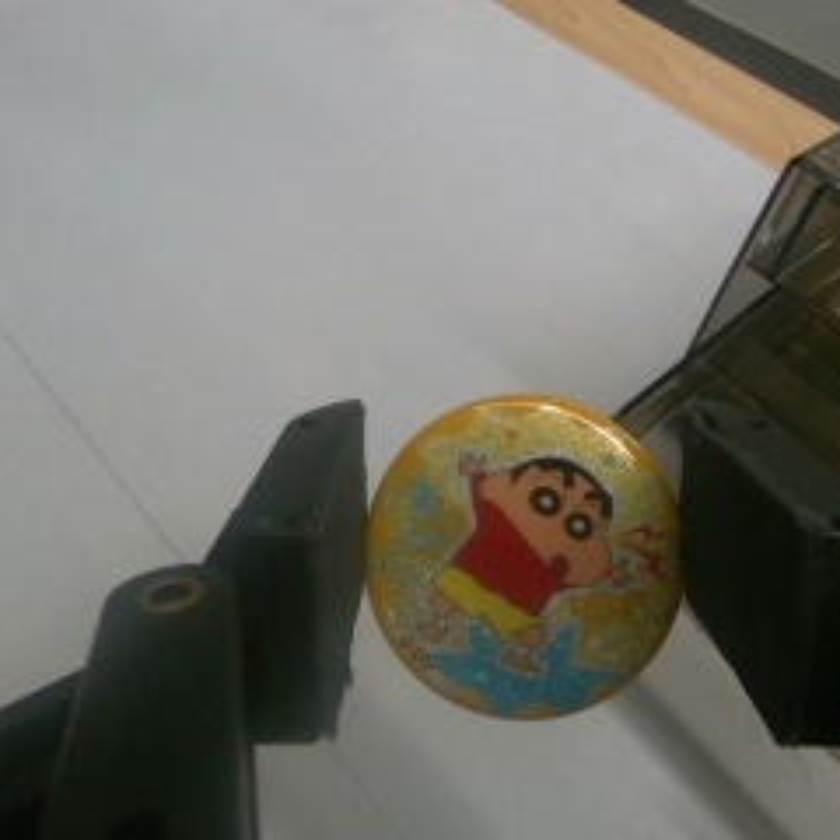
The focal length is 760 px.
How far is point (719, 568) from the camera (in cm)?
8.4
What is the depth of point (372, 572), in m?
0.085
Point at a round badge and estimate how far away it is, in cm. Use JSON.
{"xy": [523, 547], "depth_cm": 8.3}
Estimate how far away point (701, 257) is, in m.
0.303
